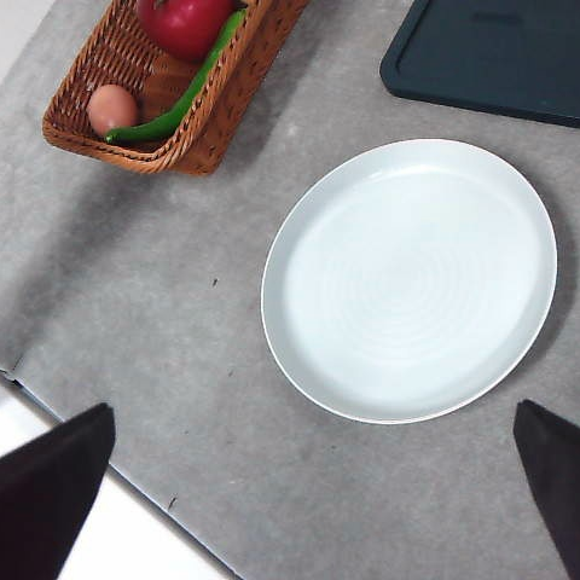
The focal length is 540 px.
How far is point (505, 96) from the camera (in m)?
0.356
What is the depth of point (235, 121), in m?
0.458
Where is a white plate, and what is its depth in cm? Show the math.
Location: (411, 277)
Opposite edges: (261, 281), (556, 281)
Size in pixels = 556 - 261 = 295 px
Real size ≈ 18.6 cm
Depth = focal length · real size / size in pixels = 540 · 18.6 / 295 = 34.0 cm
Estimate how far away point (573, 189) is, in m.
0.319
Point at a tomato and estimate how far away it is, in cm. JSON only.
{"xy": [183, 23], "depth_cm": 46.8}
